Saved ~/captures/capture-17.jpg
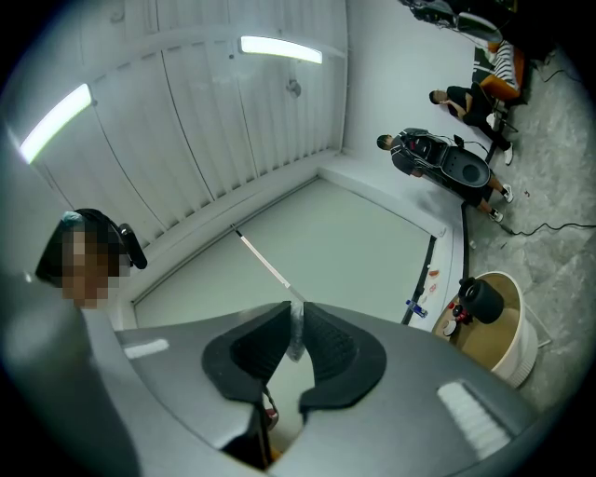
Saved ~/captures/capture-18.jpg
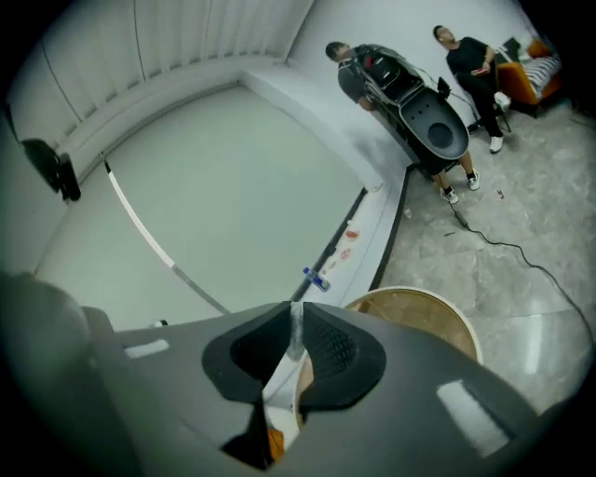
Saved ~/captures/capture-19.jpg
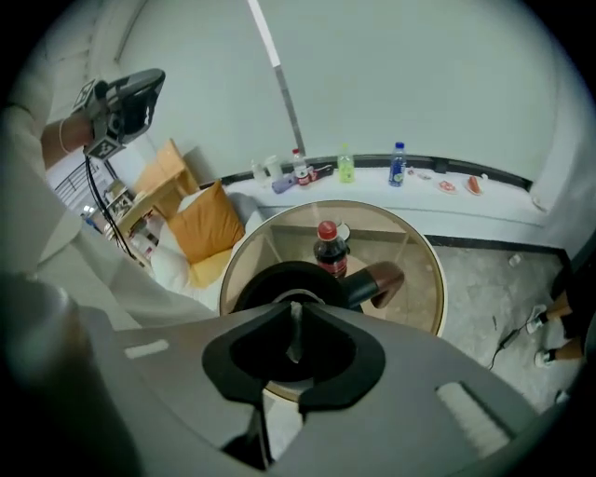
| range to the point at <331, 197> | 0.7 m |
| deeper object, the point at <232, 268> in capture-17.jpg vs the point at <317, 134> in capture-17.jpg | The point at <317, 134> in capture-17.jpg |
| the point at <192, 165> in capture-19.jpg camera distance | 1.1 m |
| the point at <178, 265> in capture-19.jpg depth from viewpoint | 0.8 m |
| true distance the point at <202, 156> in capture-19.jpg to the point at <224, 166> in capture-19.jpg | 0.3 m |
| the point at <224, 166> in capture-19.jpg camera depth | 1.0 m |
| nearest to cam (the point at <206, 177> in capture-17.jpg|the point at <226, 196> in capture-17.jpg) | The point at <206, 177> in capture-17.jpg |
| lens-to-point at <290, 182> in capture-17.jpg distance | 2.2 m |
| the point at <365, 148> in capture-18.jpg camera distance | 1.4 m |
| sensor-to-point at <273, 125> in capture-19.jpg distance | 0.7 m |
